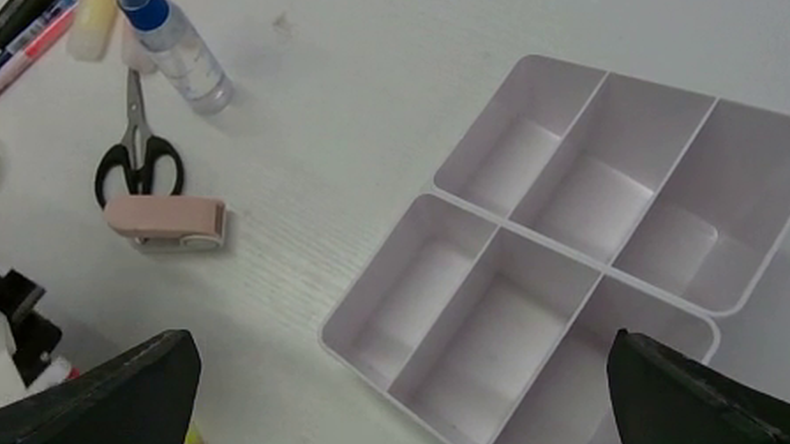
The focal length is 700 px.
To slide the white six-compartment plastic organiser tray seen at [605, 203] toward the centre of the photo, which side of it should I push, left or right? Right.
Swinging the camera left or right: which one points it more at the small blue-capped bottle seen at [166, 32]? Left.
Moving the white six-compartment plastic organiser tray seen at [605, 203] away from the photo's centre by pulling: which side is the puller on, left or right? Right.
